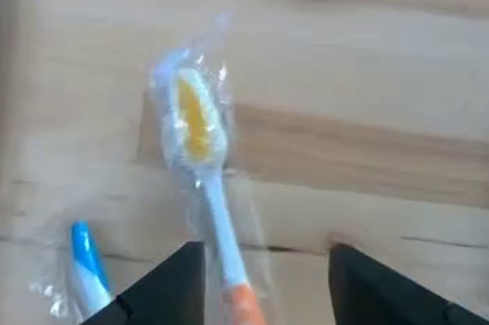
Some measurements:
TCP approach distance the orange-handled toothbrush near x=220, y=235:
2.7 centimeters
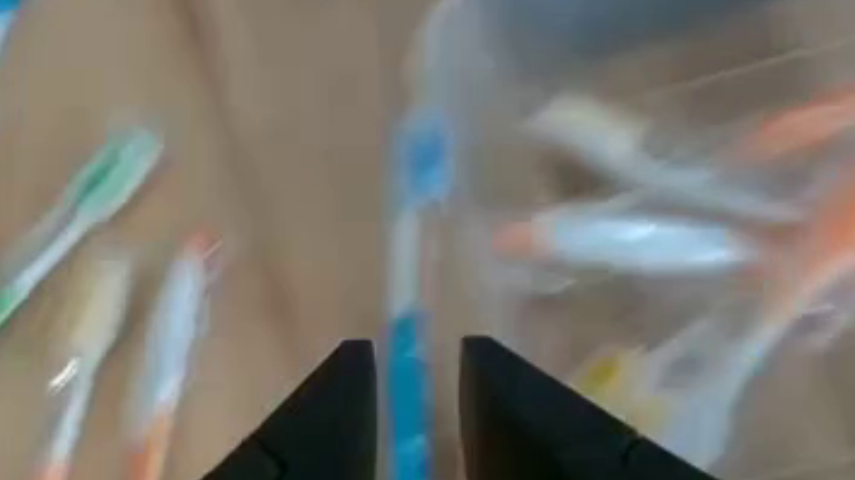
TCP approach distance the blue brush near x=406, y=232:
13.7 centimeters
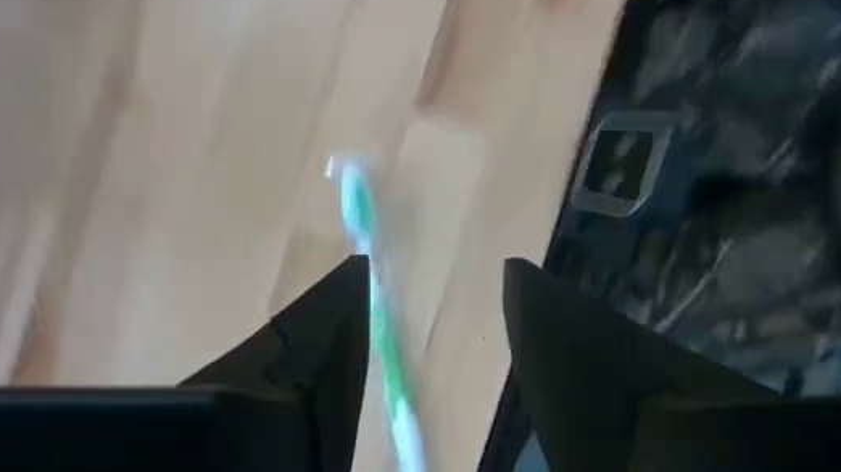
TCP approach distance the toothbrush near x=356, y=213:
13.9 centimeters
